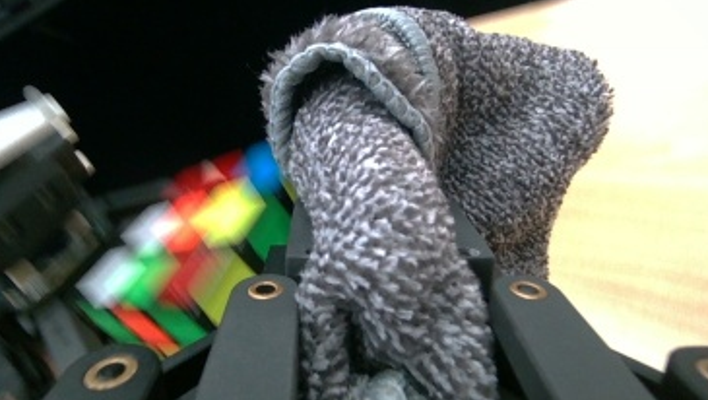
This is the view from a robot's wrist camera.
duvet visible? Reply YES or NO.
NO
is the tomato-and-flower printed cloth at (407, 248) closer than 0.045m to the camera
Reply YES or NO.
not in frame
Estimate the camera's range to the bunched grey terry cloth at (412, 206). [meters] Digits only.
0.068
